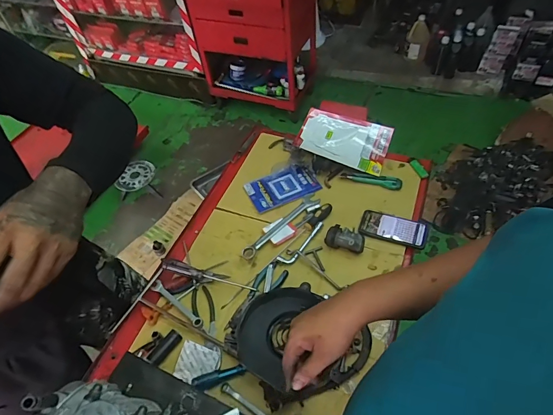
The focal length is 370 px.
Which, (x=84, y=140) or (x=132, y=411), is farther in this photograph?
(x=84, y=140)

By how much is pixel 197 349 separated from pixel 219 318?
88mm

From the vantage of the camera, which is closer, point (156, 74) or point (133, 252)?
point (133, 252)

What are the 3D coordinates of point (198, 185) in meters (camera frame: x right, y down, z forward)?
(-0.425, -0.119, 2.019)

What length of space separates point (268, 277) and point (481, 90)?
226.0cm

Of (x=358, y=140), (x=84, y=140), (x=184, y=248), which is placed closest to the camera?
(x=84, y=140)

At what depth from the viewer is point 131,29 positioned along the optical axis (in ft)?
7.875

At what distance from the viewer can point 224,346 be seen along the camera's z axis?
31.18 inches

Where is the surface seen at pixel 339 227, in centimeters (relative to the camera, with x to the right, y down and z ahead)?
(16.2, 5.1, 94.9)

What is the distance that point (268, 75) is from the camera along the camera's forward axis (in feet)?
7.773

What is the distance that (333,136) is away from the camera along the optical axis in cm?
113.7

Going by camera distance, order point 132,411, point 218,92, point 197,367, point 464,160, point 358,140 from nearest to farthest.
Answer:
point 132,411 → point 197,367 → point 358,140 → point 464,160 → point 218,92

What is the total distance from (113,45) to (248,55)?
1089 millimetres

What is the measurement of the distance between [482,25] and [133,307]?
2548 mm

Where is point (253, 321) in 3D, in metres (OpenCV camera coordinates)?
(-0.049, 0.243, 0.785)

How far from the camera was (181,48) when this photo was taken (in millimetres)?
2261

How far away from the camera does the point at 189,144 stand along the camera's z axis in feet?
7.268

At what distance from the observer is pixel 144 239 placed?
184.7 centimetres

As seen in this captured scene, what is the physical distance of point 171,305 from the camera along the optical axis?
0.867 m

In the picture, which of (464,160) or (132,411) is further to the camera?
(464,160)

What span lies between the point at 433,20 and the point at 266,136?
189.5cm

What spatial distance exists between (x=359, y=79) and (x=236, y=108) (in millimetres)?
865

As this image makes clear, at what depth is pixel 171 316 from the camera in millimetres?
849
